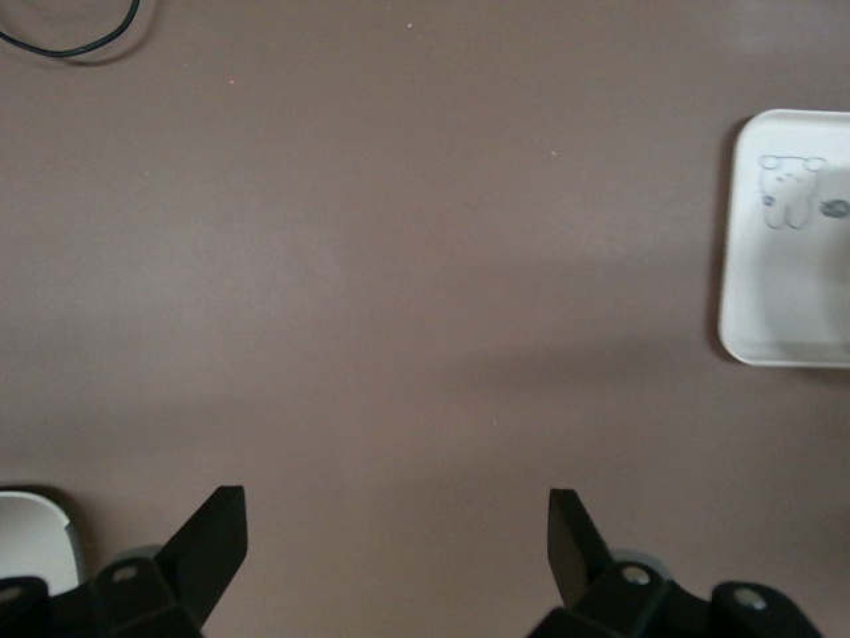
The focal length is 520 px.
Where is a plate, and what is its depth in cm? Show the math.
Location: (786, 265)
Endpoints: (784, 110), (784, 366)
Size in pixels = 366 - 110 = 256 px
Actual size ~ 22.4 cm
Distance = focal length * actual size / size in pixels = 520 * 22.4 / 256 = 45.5 cm
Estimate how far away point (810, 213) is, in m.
0.453
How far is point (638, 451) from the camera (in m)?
0.470
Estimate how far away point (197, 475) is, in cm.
45.4
